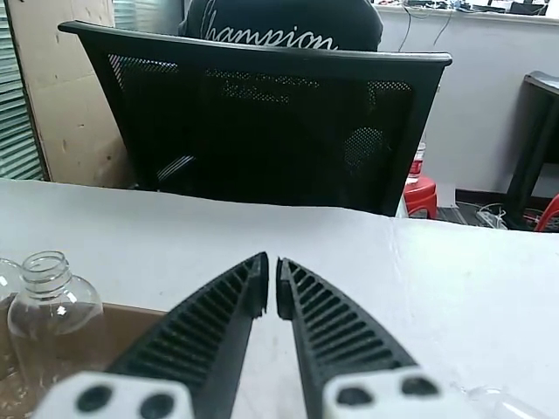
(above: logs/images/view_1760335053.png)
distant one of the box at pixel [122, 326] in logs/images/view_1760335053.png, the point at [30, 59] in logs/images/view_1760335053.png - The point at [30, 59] in logs/images/view_1760335053.png
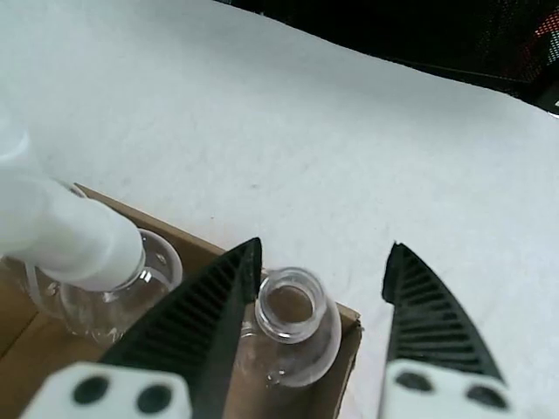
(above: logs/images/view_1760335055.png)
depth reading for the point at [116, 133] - 292 millimeters
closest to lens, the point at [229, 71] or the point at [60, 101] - The point at [60, 101]
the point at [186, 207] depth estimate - 262 millimeters
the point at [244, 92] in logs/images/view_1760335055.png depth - 336 millimeters
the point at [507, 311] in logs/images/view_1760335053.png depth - 340 millimeters
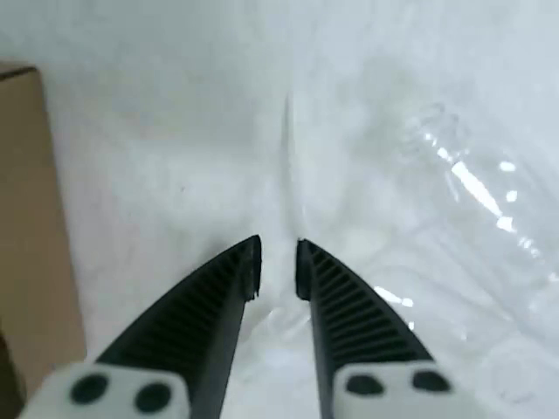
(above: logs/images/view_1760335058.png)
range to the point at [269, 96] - 138 millimeters
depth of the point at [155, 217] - 160 millimeters
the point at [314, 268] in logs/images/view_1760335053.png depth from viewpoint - 375 millimeters
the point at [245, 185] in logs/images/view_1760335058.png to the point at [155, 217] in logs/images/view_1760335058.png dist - 41 millimeters
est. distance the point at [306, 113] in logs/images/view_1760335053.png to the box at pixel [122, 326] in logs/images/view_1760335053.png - 337 millimeters
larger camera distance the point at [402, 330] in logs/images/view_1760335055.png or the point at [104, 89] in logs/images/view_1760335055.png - The point at [104, 89] in logs/images/view_1760335055.png
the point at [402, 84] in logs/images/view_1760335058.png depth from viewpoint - 135 millimeters
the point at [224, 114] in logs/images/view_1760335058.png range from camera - 141 millimeters
